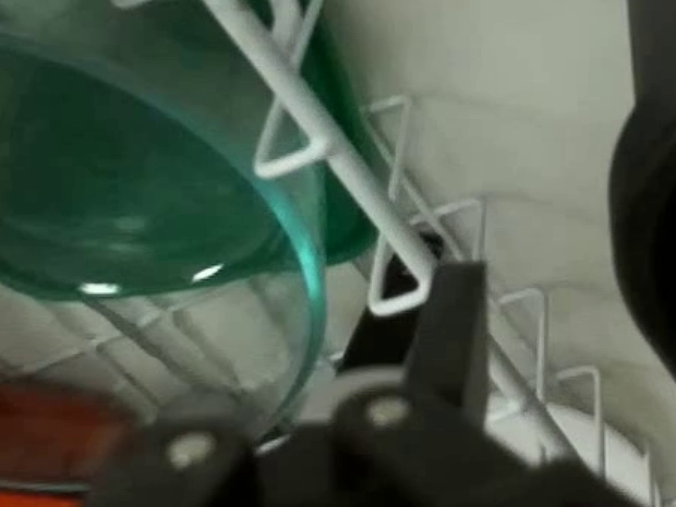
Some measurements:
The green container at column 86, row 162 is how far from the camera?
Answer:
348 millimetres
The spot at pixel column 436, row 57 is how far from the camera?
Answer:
323 millimetres
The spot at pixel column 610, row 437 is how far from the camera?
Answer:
411 millimetres
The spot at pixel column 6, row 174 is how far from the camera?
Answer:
353 millimetres
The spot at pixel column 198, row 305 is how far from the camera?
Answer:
396 millimetres
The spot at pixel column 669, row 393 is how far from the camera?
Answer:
409 millimetres
